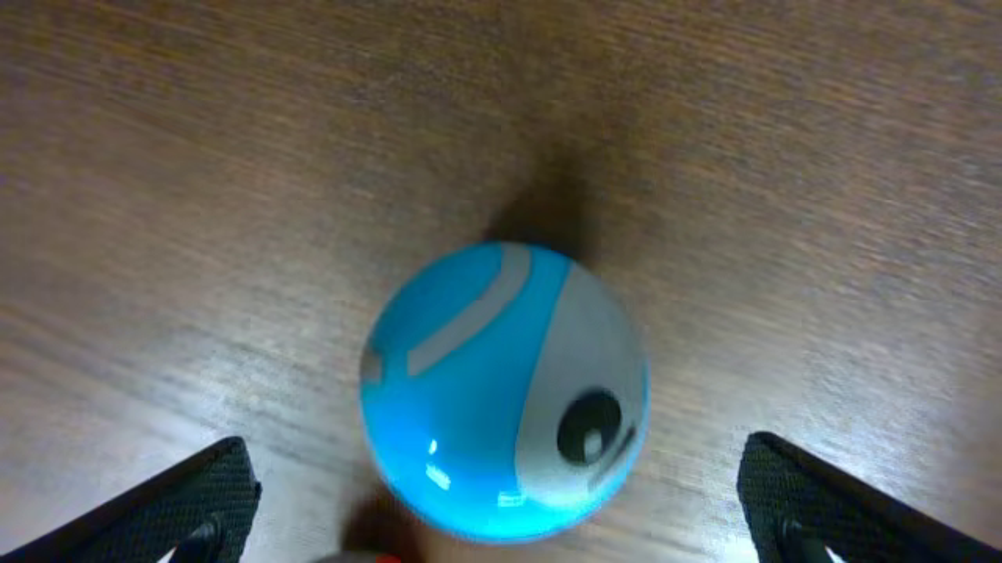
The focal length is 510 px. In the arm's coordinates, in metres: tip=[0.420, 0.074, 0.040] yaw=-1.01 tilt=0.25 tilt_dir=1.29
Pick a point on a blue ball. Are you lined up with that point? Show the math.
Blue ball: pixel (506, 383)
Spot straight below the gripper: (497, 462)
Offset right in the image ≈ 0.003 m
Offset up in the image ≈ 0.019 m
Image right, in the arm's axes = (cos(yaw), sin(yaw)) = (cos(-1.01), sin(-1.01)) = (0.532, -0.847)
Image up, in the arm's axes = (-sin(yaw), cos(yaw)) = (0.847, 0.532)
Move = offset right × image right + offset up × image up = 0.003 × (0.532, -0.847) + 0.019 × (0.847, 0.532) = (0.018, 0.008) m
Target = tip + move = (0.420, 0.074) + (0.018, 0.008) = (0.438, 0.082) m
Distance to move = √(0.018² + 0.008²) = 0.01970 m
Lined up (within 0.02 m)? 0.01970 < 0.02, so yes
